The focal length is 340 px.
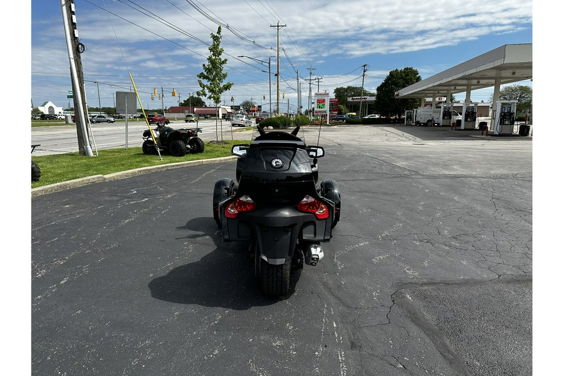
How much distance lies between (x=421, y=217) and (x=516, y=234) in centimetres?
145

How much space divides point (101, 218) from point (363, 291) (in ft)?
15.6

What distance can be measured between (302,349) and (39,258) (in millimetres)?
3682

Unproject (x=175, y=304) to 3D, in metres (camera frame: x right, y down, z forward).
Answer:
(-1.04, 1.14, 3.39)

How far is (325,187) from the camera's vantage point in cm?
514

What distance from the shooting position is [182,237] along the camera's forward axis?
17.0ft

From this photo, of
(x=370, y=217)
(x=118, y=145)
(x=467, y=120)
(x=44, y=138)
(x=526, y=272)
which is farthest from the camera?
(x=467, y=120)

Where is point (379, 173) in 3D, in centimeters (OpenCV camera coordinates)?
(307, -46, 1088)

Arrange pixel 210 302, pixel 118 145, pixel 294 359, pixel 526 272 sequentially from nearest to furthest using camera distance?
1. pixel 294 359
2. pixel 210 302
3. pixel 526 272
4. pixel 118 145

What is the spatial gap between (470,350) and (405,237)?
2.66 metres

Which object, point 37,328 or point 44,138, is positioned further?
point 44,138

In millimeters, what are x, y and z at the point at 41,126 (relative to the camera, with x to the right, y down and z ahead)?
(-33118, -8484, 47406)

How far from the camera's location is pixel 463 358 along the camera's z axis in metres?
2.64

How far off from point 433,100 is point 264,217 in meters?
56.6

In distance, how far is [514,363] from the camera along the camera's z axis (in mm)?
2570

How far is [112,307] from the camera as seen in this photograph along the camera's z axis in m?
3.32

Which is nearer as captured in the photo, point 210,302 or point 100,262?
point 210,302

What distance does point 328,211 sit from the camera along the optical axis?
11.8 feet

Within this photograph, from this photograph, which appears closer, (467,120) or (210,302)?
(210,302)

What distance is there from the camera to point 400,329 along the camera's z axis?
2.99 m

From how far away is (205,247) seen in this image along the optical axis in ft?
15.8

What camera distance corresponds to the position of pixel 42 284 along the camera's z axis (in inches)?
147

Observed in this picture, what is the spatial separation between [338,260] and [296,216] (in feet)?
4.64
